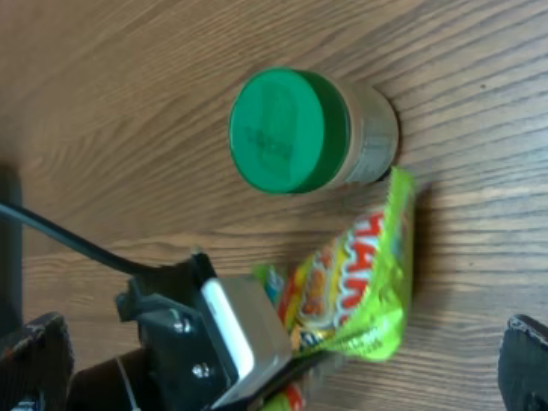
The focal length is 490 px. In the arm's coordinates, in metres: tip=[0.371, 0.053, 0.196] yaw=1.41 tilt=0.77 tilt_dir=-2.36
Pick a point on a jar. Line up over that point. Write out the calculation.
Jar: at (311, 120)
Going straight down, the gripper lands at: (523, 228)
Offset right in the picture ≈ -0.078 m
Offset up in the picture ≈ 0.054 m
Picture right, in the arm's axes = (cos(yaw), sin(yaw)) = (cos(1.41), sin(1.41)) = (0.160, 0.987)
Picture up, in the arm's axes = (-sin(yaw), cos(yaw)) = (-0.987, 0.160)
Move = offset right × picture right + offset up × picture up = -0.078 × (0.160, 0.987) + 0.054 × (-0.987, 0.160) = (-0.066, -0.068) m
New position = tip + move = (0.371, 0.053) + (-0.066, -0.068) = (0.305, -0.015) m
Length of the move = √((-0.066)² + (-0.068)²) = 0.095 m
Lined up before the move (within 0.02 m)? 0.095 ≥ 0.02, so no
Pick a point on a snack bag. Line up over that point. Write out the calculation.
Snack bag: at (341, 296)
Going straight down, the gripper lands at: (523, 228)
Offset right in the picture ≈ -0.078 m
Offset up in the picture ≈ -0.039 m
Picture right, in the arm's axes = (cos(yaw), sin(yaw)) = (cos(1.41), sin(1.41)) = (0.160, 0.987)
Picture up, in the arm's axes = (-sin(yaw), cos(yaw)) = (-0.987, 0.160)
Move = offset right × picture right + offset up × picture up = -0.078 × (0.160, 0.987) + (-0.039) × (-0.987, 0.160) = (0.026, -0.083) m
New position = tip + move = (0.371, 0.053) + (0.026, -0.083) = (0.397, -0.030) m
Length of the move = √(0.026² + (-0.083)²) = 0.087 m
Lined up before the move (within 0.02 m)? 0.087 ≥ 0.02, so no
